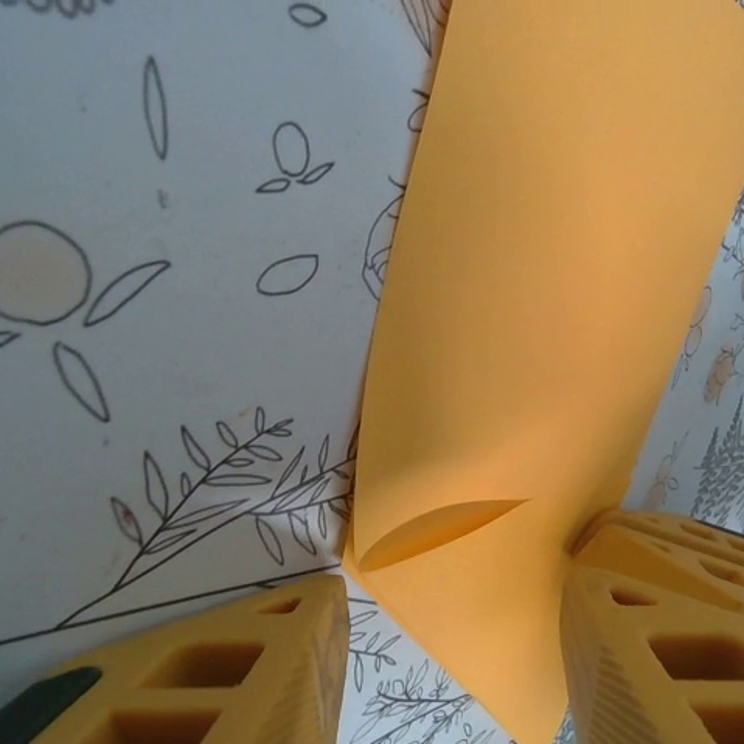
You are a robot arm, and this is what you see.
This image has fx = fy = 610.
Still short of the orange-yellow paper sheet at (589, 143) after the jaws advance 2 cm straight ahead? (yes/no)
Yes.
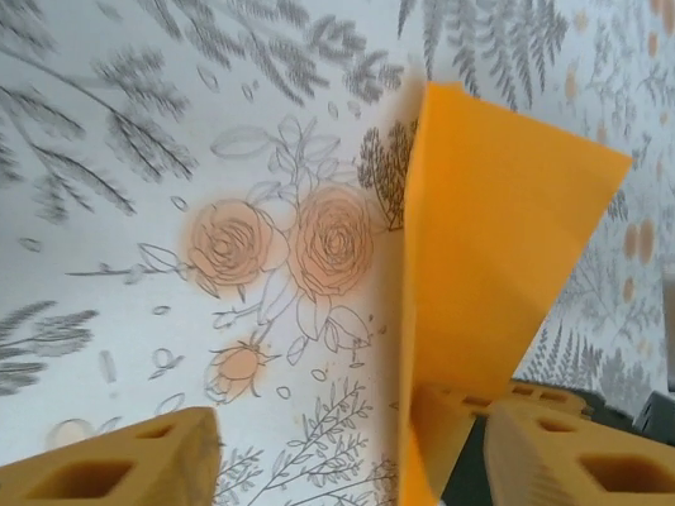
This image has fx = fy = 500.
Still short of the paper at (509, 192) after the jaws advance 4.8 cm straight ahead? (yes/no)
Yes.
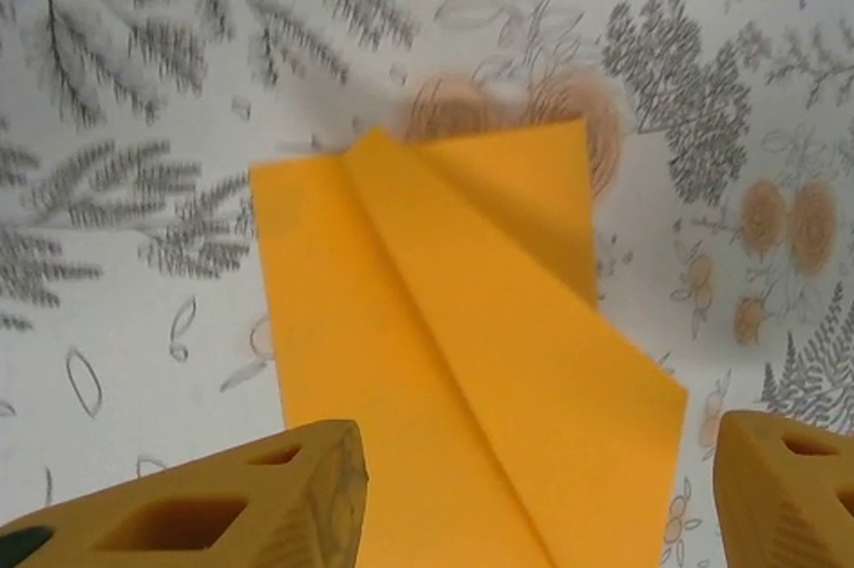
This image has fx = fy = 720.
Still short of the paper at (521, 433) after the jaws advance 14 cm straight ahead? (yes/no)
No.
